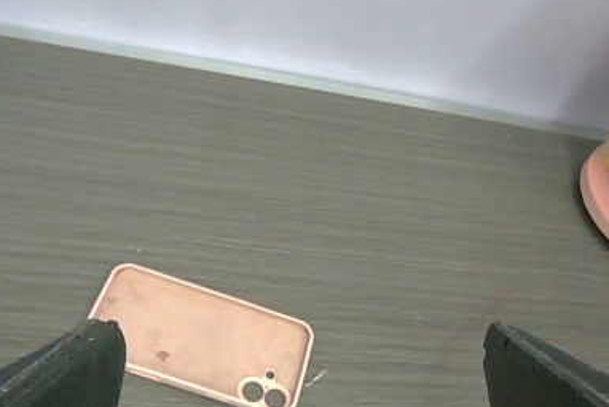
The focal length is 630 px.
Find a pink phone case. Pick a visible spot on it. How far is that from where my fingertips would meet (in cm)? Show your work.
Where the fingertips would meet: at (303, 342), depth ≈ 14.9 cm
Pink phone case: at (208, 342), depth ≈ 47.2 cm
Ahead = object depth - fingertip depth = 47.2 - 14.9 = 32.3 cm
Right of the fingertips ≈ -7.9 cm
Down from the fingertips ≈ 4.0 cm
Distance = √(ahead² + right² + down²) = √(32.3² + (-7.9)² + 4.0²) = 33.5 cm
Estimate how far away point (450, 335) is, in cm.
53.5
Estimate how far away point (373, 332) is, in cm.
51.7
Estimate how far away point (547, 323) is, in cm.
57.1
